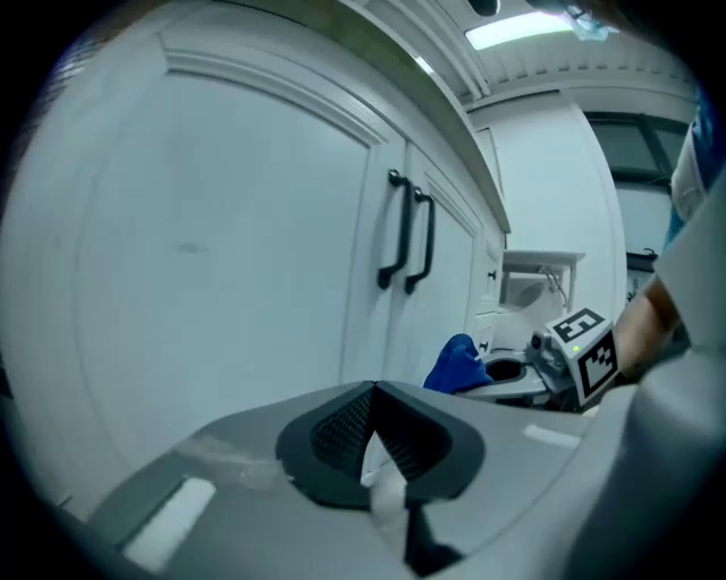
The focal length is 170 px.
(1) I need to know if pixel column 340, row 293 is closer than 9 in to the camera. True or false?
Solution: True.
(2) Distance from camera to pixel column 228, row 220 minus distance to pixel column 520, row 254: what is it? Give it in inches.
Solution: -24.8 in.
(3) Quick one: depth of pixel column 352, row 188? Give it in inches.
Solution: 5.2 in.
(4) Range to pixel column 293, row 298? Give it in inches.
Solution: 4.3 in.
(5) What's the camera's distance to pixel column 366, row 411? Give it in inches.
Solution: 3.7 in.
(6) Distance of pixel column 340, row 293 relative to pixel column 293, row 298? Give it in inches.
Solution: 1.5 in.
